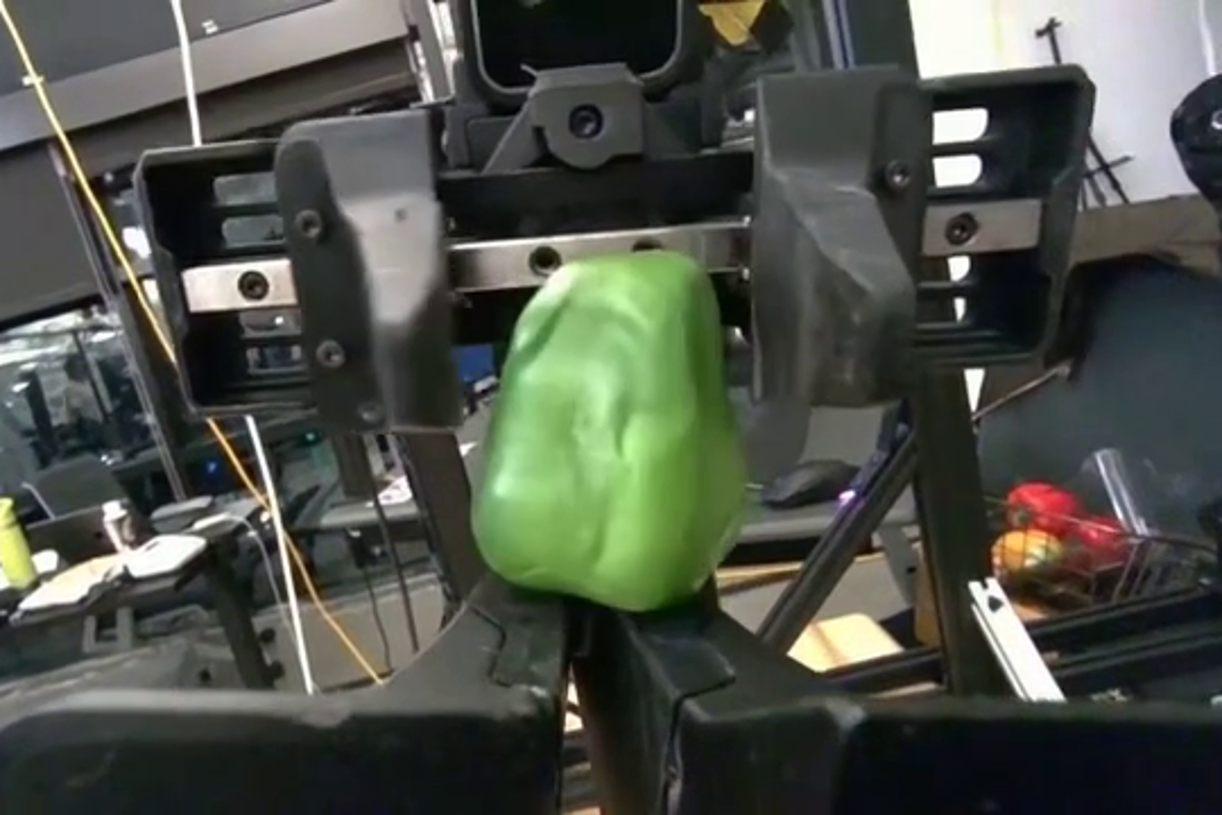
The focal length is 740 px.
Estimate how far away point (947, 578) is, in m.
0.55
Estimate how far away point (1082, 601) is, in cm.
95.3
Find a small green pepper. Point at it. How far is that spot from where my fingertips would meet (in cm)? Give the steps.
Where the fingertips would meet: at (574, 543), depth ≈ 11.0 cm
Small green pepper: at (607, 431), depth ≈ 8.2 cm
Ahead = object depth - fingertip depth = 8.2 - 11.0 = -2.8 cm
Right of the fingertips ≈ 0.1 cm
Down from the fingertips ≈ -1.7 cm
Distance = √(ahead² + right² + down²) = √((-2.8)² + 0.1² + (-1.7)²) = 3.3 cm
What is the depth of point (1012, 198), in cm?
14.4
